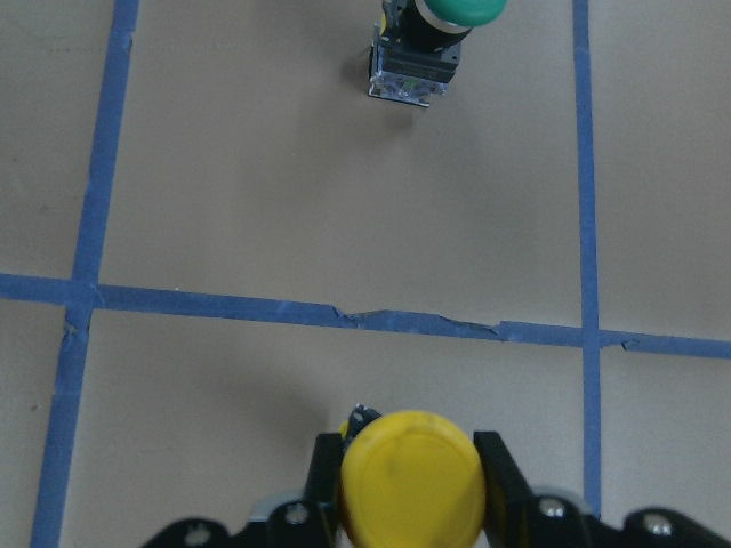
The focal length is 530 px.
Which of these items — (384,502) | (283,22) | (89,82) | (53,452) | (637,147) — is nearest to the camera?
(384,502)

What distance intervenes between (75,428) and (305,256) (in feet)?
0.38

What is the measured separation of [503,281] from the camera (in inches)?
10.32

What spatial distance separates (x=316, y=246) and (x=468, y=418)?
0.11 metres

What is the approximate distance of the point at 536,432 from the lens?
25.5cm

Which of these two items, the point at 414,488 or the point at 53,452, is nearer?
the point at 414,488

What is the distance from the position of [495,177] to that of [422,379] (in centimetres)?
10.8

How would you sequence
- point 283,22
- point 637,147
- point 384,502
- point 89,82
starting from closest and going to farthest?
point 384,502 → point 89,82 → point 283,22 → point 637,147

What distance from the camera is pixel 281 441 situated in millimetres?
225

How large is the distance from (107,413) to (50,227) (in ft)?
0.26

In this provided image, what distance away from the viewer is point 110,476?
0.21m

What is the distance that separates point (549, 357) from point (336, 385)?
10.8 cm

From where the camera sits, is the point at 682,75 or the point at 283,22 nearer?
the point at 283,22

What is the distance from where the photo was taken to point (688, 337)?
285mm

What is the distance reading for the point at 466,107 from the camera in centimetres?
27.0

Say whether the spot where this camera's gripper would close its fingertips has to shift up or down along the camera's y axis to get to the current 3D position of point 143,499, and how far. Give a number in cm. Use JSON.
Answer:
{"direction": "down", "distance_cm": 3.1}

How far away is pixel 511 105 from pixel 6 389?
0.26 metres

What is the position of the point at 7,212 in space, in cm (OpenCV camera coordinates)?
(-14.4, -2.4, 21.1)

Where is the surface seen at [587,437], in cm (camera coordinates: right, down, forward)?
(10.8, 8.1, 26.1)

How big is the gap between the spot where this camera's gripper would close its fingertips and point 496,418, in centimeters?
10.4

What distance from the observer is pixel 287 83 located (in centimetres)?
24.9

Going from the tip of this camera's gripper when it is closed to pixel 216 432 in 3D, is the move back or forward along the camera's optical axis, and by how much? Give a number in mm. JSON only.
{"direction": "forward", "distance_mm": 59}

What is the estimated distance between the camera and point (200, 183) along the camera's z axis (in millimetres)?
232

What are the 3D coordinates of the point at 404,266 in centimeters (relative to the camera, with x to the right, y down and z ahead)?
(1.7, -0.4, 25.0)

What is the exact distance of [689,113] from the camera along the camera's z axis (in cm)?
30.7

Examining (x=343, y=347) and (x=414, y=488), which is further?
(x=343, y=347)

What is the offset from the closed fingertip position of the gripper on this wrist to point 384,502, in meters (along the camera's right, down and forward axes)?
(-0.008, 0.001, -0.024)
